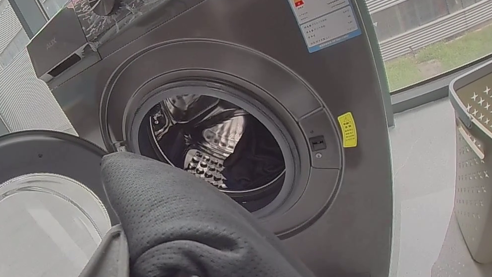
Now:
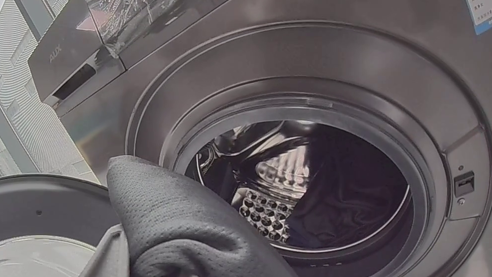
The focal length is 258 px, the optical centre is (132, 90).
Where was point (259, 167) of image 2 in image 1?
[206, 132]
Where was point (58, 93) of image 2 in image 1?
[52, 72]
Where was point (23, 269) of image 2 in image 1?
[28, 197]
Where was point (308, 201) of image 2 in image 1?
[234, 156]
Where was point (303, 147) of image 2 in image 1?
[234, 118]
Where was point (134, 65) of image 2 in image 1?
[106, 56]
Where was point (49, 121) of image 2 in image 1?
[24, 90]
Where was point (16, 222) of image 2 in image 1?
[23, 164]
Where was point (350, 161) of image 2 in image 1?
[263, 128]
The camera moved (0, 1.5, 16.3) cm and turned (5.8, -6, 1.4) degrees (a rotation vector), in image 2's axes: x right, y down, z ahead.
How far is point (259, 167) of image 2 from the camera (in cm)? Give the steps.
Same point in image 1: (206, 132)
Lens distortion: too large to triangulate
Depth ~ 57.9 cm
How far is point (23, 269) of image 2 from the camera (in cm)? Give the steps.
Same point in image 1: (28, 197)
Lens distortion: too large to triangulate
Depth ~ 29.0 cm
